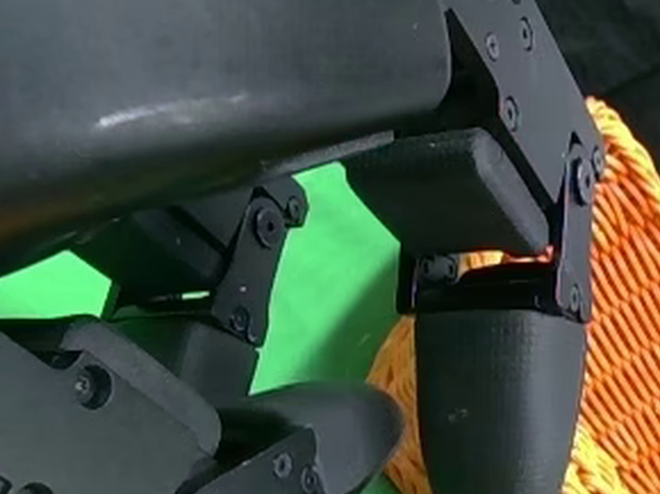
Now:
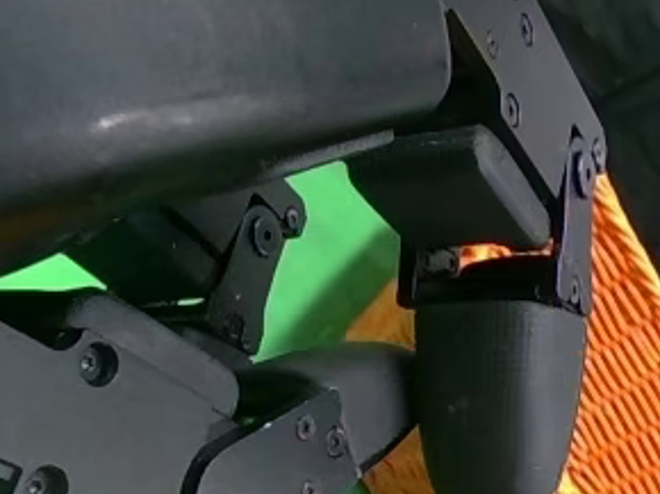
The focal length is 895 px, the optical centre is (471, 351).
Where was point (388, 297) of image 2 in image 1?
hidden
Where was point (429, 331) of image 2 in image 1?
moved
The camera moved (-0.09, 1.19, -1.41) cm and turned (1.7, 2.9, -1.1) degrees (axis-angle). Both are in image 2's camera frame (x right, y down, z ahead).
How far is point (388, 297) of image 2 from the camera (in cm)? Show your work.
Match in image 1: hidden, so can't triangulate
Depth ≈ 32.3 cm
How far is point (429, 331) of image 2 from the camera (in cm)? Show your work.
Match in image 1: it moved, so can't triangulate
Depth ≈ 14.9 cm
